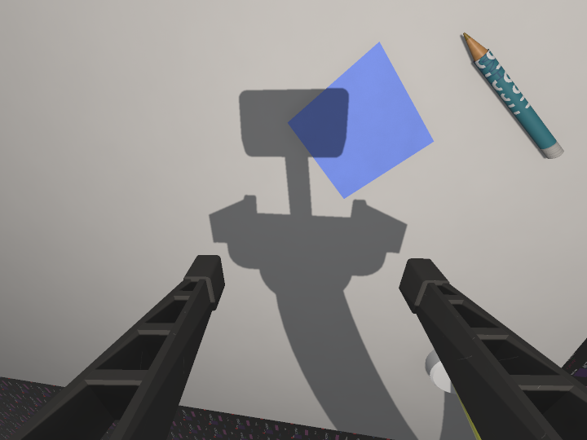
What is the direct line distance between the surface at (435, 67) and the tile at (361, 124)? ~6.7 cm
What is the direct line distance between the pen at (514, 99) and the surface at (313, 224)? ~19.3 cm
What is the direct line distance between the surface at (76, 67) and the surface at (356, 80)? ~25.9 cm
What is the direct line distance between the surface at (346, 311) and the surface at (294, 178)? ~19.6 cm
